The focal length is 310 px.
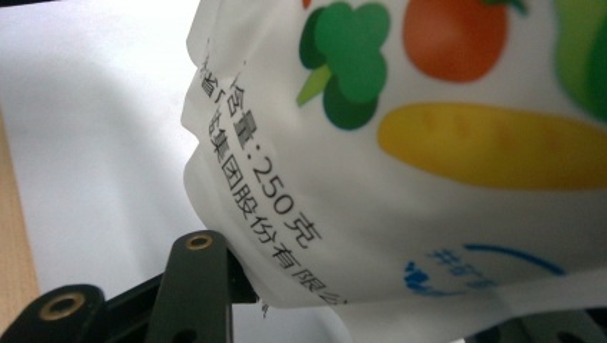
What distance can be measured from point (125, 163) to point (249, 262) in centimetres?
11.5

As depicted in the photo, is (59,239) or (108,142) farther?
(108,142)

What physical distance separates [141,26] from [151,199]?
18.3 centimetres

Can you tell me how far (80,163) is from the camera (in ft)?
0.517

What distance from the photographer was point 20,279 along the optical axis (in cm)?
12.1

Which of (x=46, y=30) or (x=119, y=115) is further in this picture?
(x=46, y=30)

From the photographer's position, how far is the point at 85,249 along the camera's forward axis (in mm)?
127

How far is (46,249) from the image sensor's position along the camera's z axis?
0.414 feet

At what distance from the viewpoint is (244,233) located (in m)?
0.076

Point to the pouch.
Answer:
(401, 165)

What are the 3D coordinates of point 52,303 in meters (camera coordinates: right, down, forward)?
(-0.050, 0.026, 0.062)

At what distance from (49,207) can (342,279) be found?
144 mm

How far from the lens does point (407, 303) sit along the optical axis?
62 millimetres

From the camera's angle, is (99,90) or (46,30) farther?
(46,30)

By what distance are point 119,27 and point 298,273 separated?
27.3 cm

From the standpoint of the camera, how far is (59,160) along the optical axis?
157 mm

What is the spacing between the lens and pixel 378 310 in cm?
6.7

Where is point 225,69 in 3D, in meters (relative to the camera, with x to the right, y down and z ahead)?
(-0.018, -0.025, 0.075)
